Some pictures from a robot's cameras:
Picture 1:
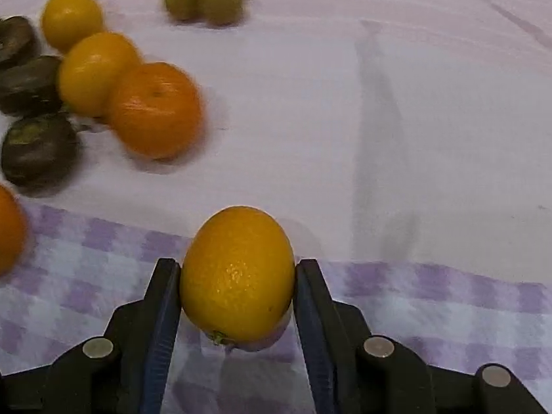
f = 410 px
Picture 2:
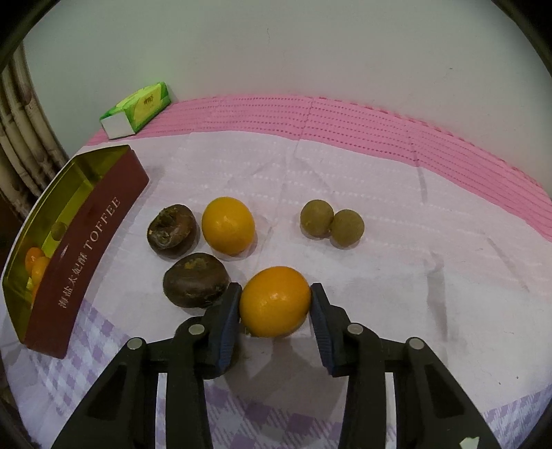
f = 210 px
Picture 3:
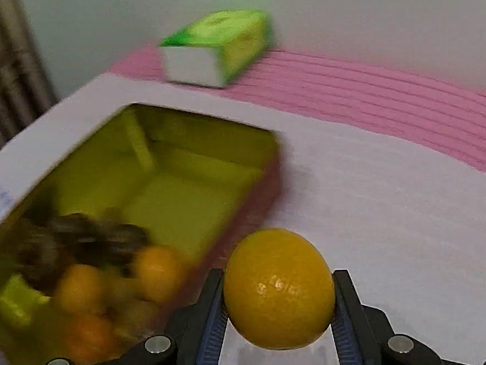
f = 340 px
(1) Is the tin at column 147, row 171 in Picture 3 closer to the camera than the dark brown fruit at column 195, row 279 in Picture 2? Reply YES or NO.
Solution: NO
